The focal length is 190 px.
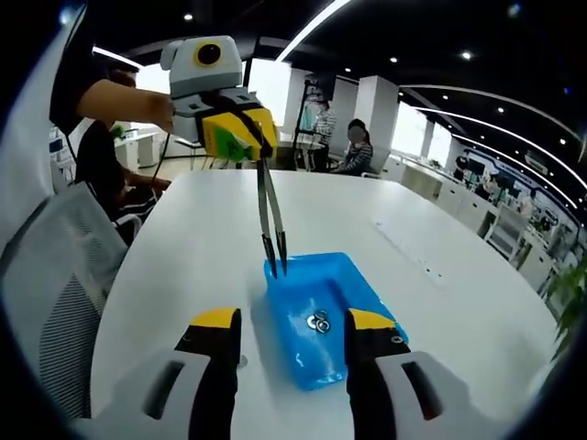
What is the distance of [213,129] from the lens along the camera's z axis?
0.337ft

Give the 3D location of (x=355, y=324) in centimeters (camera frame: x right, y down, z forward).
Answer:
(3.0, 5.0, 8.3)

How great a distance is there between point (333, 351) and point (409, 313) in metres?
0.15

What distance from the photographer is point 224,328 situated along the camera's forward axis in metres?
0.08

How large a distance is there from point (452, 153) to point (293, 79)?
527.6cm

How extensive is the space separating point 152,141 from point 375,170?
163.31 inches

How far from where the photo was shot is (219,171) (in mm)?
732

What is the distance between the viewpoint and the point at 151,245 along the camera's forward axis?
11.51 inches

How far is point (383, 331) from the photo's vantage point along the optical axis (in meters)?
0.07

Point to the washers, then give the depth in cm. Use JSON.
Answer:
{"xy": [318, 321], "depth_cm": 22.2}

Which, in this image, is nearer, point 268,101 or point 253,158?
point 253,158

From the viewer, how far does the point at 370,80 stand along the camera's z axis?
3.28 metres

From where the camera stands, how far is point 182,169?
3.19m

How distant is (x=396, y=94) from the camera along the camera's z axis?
3343 millimetres

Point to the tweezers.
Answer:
[264, 205]

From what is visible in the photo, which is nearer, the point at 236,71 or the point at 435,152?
the point at 236,71

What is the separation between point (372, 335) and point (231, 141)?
12.5 centimetres

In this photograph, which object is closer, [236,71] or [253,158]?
[253,158]

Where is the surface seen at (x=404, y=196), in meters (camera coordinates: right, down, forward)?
(0.526, -0.132, 0.819)
